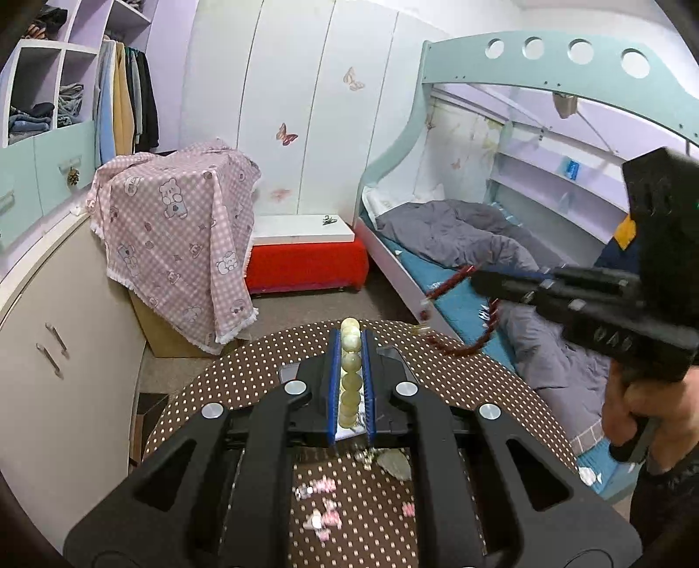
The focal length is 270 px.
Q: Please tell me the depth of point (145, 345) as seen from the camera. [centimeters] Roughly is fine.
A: 96
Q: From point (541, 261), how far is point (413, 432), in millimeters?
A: 1453
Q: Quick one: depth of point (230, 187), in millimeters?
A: 934
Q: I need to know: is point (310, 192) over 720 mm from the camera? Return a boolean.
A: true
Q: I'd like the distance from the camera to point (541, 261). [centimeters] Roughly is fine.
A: 114
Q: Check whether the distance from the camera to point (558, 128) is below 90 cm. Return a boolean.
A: false
